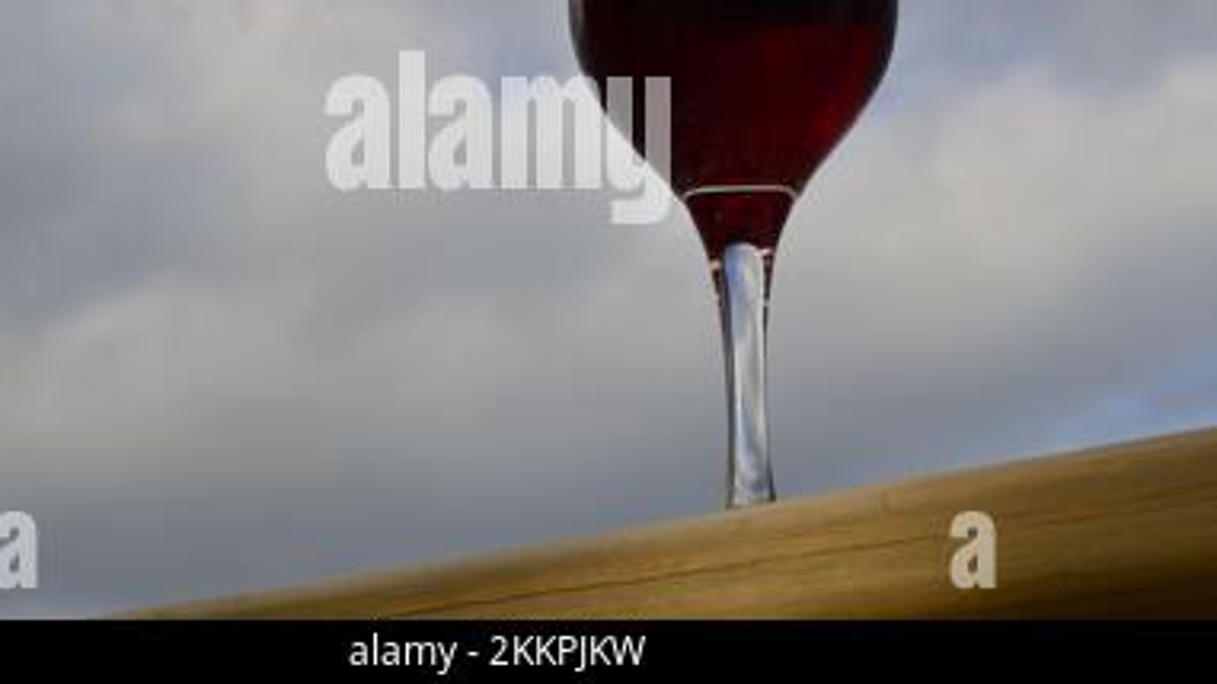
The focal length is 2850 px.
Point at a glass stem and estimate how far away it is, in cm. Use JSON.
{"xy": [745, 372], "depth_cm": 65.4}
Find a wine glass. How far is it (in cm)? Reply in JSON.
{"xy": [736, 17], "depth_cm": 69.6}
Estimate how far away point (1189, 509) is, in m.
0.423
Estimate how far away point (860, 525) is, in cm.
44.6
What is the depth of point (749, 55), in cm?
69.6
